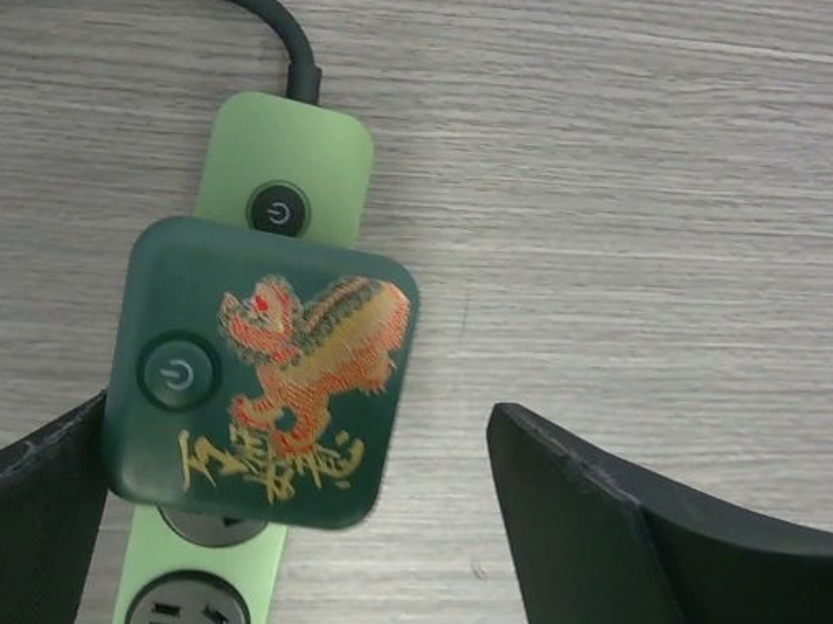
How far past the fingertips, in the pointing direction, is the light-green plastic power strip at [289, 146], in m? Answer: It's 0.065 m.
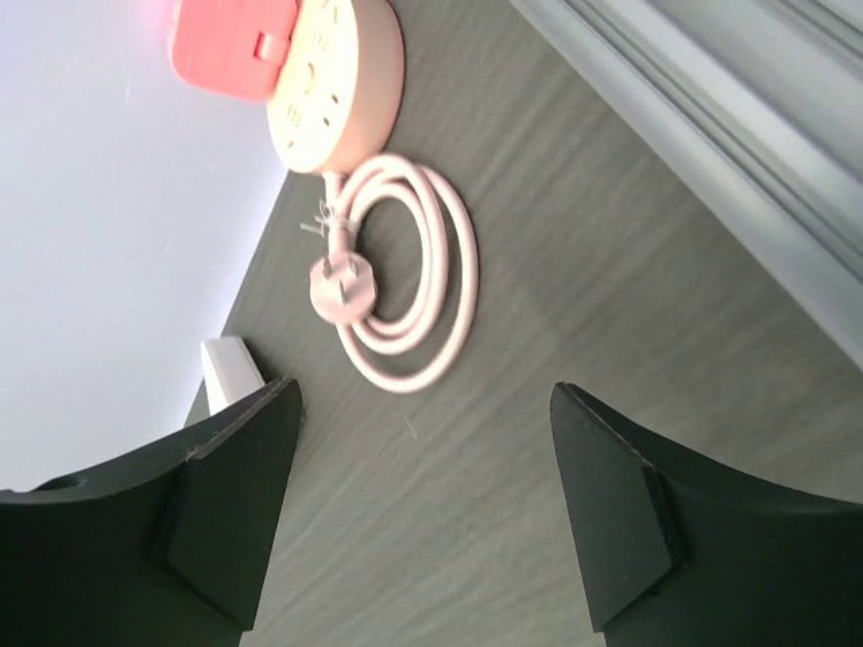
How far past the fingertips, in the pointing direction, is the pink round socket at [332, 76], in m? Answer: It's 0.181 m.
